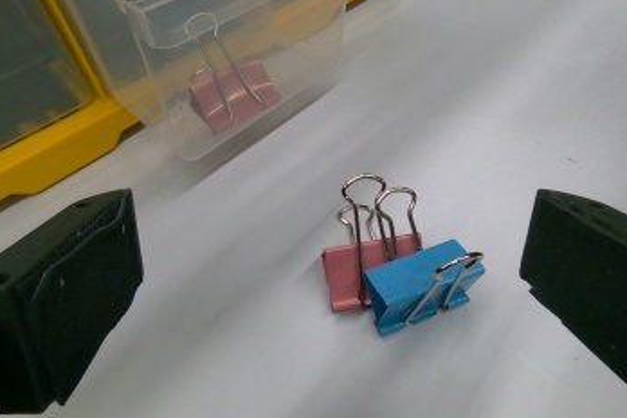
What is the longest measurement of the blue clip at pixel (417, 289) (cm)? Just the number. 4.3
